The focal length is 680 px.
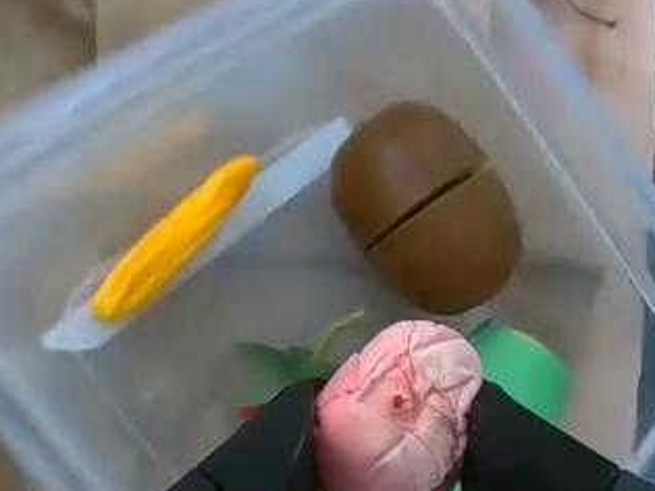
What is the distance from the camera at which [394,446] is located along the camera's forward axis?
0.296 ft

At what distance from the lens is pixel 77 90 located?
137 millimetres

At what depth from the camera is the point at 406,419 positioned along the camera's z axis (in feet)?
0.302

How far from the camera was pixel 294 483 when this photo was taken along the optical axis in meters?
0.074

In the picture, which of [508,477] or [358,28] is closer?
[508,477]

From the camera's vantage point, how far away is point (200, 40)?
15.1cm

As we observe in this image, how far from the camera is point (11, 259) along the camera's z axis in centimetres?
18.8

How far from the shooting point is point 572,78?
0.653ft

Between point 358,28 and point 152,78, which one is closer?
point 152,78

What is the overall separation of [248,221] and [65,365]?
6.9cm

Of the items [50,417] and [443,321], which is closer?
[50,417]

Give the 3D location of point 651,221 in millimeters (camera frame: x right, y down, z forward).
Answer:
(99, -7, 204)

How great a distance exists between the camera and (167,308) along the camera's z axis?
19.9 centimetres

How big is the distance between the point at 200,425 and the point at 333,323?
0.172ft

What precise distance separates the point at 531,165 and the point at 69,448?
0.524 feet

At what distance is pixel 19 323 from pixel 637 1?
31.5 cm

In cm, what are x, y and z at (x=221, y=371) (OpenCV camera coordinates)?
(-3.2, 3.8, 19.9)

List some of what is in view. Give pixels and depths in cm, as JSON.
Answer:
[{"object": "brown kiwi", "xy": [425, 202], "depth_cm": 19.6}]
